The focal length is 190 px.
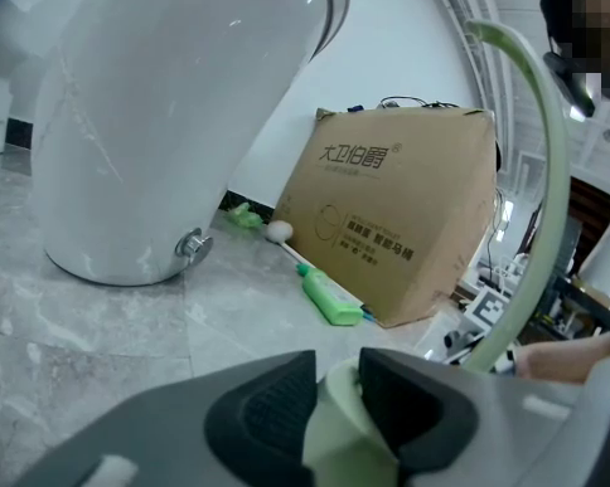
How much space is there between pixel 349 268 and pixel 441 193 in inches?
12.83

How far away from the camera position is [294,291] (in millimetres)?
422

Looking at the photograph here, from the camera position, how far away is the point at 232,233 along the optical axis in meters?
0.645

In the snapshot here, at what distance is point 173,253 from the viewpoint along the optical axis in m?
0.240

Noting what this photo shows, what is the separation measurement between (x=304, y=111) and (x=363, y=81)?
46.5 centimetres

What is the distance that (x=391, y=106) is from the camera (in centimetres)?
63.2

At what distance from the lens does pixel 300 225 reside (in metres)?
0.795

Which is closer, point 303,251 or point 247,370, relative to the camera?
point 247,370

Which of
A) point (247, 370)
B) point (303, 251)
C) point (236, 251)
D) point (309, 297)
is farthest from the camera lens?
point (303, 251)

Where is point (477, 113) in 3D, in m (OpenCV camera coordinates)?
(0.440, -0.363, 0.327)

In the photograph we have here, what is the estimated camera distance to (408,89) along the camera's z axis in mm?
1080

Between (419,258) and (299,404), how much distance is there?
0.430 meters

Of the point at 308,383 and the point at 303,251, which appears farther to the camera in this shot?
the point at 303,251

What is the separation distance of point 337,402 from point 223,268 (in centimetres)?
35.8

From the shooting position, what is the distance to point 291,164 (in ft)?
3.214

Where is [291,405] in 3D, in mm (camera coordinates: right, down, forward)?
(-8, 73, 69)

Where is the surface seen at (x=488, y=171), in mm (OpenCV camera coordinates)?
(495, -212, 364)

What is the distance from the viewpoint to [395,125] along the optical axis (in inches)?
20.78

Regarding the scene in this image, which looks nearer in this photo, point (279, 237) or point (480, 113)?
point (480, 113)

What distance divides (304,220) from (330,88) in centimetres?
77.2

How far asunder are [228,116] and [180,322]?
0.242 m

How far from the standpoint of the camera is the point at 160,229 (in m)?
0.200

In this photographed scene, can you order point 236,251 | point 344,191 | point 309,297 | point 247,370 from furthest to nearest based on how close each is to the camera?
1. point 344,191
2. point 236,251
3. point 309,297
4. point 247,370
